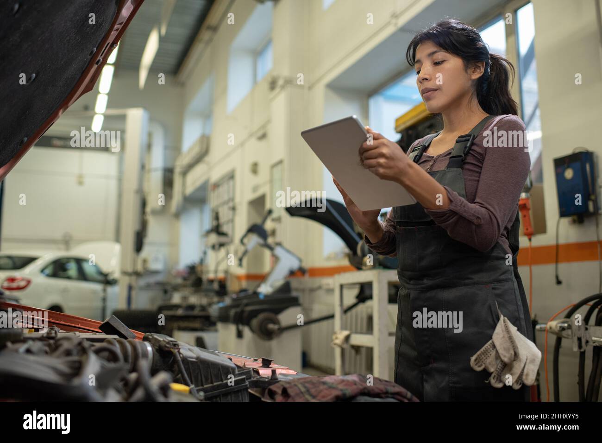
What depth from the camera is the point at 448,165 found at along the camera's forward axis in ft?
3.73

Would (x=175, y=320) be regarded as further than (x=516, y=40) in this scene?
Yes

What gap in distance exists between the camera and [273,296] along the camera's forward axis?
442cm

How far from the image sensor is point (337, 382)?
2.55 ft

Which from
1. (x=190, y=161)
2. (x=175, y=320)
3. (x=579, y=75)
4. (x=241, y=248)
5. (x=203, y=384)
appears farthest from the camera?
(x=190, y=161)

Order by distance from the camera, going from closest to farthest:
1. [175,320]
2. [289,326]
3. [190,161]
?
[289,326] < [175,320] < [190,161]

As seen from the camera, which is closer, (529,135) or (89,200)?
(529,135)

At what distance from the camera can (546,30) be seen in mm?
3188

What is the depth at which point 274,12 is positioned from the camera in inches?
279

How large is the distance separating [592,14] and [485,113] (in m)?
2.24

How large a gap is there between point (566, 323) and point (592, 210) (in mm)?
772

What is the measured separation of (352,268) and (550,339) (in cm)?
239

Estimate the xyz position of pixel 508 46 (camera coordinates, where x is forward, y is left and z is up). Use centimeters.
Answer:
(380, -158, 134)

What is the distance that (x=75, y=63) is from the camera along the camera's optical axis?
1090 mm

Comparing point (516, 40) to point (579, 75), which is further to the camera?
point (516, 40)

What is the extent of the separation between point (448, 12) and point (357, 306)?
2889 millimetres

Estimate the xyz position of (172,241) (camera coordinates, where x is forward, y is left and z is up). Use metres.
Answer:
(13.72, 3.52, -0.54)

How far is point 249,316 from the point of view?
430 centimetres

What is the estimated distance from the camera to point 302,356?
5.94m

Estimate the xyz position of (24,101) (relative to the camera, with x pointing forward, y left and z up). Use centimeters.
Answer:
(102, 56, 24)

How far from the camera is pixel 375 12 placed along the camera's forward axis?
198 inches

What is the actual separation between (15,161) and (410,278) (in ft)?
3.28

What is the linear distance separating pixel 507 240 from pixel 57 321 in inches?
42.1
